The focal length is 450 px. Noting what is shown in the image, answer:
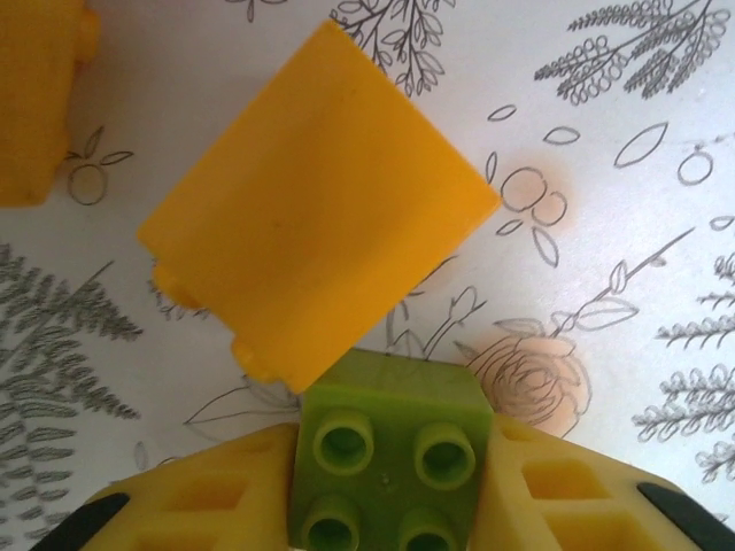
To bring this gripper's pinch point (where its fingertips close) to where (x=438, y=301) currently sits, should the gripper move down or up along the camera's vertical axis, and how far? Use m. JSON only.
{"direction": "up", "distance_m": 0.029}

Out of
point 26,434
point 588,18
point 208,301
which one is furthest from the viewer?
point 26,434

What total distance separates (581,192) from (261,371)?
0.067 meters

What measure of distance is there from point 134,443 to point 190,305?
5.4 centimetres

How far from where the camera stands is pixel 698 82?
81mm

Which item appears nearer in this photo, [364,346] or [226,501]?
[226,501]

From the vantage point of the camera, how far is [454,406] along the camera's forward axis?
0.238 ft

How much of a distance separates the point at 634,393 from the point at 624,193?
4.1cm

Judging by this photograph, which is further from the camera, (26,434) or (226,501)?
(26,434)

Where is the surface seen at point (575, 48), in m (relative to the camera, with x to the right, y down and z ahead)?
(0.038, -0.042, 0.082)

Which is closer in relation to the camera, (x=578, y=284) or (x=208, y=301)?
(x=208, y=301)

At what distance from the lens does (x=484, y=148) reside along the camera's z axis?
8.6 centimetres

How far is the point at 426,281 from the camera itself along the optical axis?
90 mm

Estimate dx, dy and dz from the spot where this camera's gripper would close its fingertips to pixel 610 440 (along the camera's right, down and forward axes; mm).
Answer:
(49, 0, 0)

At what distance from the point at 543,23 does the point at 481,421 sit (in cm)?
7.2

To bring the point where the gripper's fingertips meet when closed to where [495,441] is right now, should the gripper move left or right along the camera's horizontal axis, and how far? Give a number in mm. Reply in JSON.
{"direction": "right", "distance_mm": 20}

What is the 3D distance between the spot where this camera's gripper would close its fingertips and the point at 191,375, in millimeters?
43

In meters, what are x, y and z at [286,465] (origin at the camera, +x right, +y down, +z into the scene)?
(-0.014, 0.032, 0.074)

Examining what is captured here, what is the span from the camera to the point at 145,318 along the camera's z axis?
0.095 metres

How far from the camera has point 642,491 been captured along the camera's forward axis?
0.062m

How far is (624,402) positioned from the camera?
92 millimetres

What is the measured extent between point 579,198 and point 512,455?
0.049 m

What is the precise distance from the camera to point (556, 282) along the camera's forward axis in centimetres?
8.9

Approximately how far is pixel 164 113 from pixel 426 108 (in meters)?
0.051

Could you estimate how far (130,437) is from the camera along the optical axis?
0.100 m

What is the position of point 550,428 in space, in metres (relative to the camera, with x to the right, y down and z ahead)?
(0.038, 0.032, 0.094)

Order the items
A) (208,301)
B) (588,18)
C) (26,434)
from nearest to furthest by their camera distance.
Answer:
1. (208,301)
2. (588,18)
3. (26,434)
